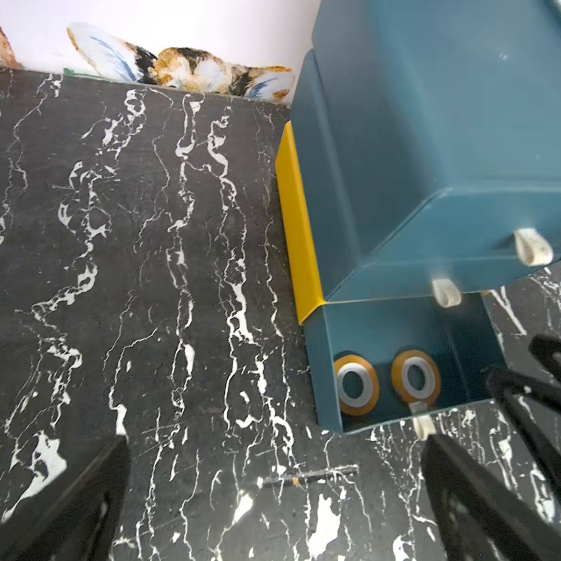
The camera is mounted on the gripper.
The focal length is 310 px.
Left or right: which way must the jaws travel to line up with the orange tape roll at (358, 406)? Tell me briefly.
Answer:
Right, no doubt.
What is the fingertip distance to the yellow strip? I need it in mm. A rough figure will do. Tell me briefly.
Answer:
I estimate 235 millimeters.
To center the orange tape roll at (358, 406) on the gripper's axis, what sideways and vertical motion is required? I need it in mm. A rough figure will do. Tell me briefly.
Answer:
It's 79 millimeters to the right and 161 millimeters down.
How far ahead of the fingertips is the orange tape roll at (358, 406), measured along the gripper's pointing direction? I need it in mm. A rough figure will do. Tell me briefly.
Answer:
Still 159 millimeters.
